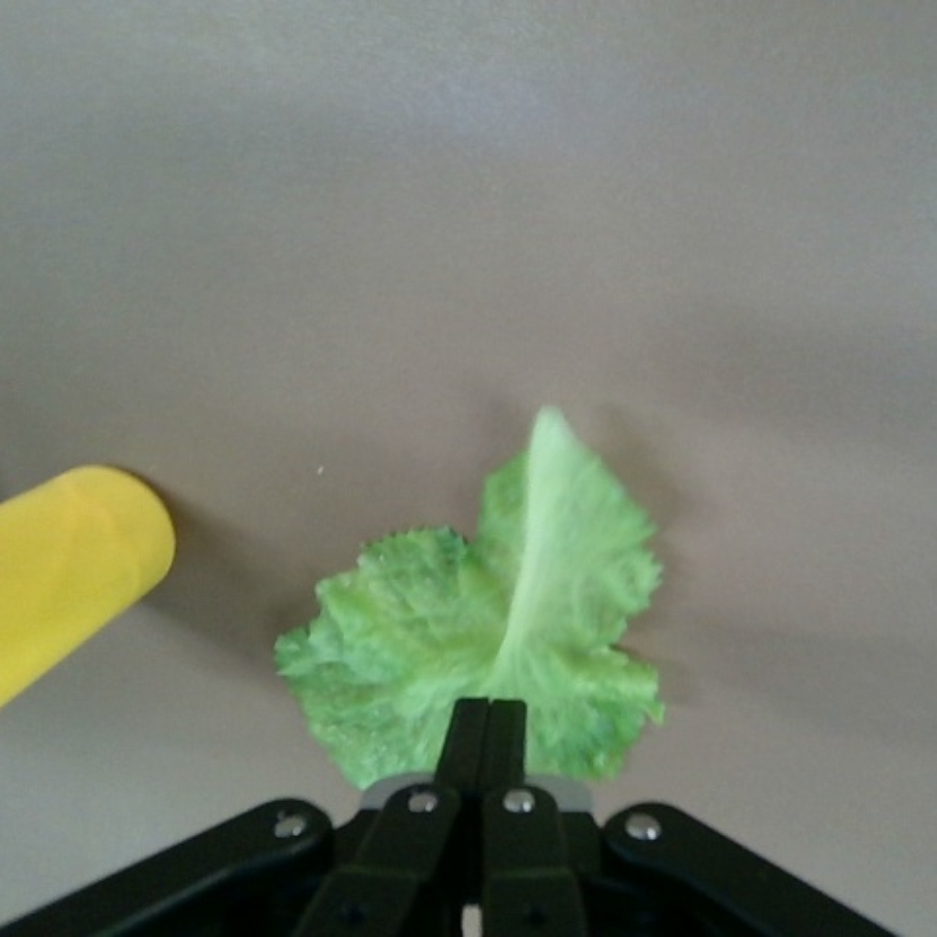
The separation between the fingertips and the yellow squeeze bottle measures 136 millimeters.
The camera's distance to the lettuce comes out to 214 millimeters.
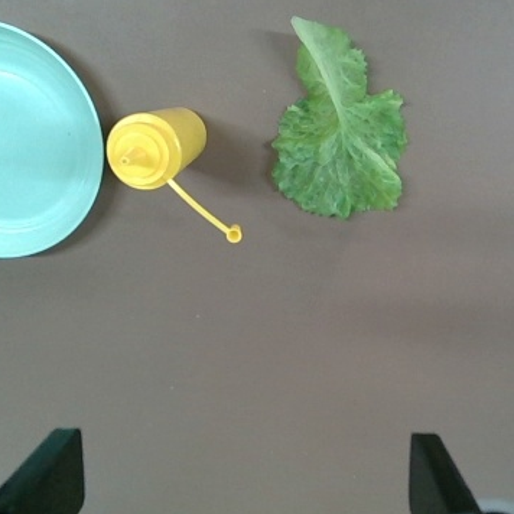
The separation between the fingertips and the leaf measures 340 millimeters.
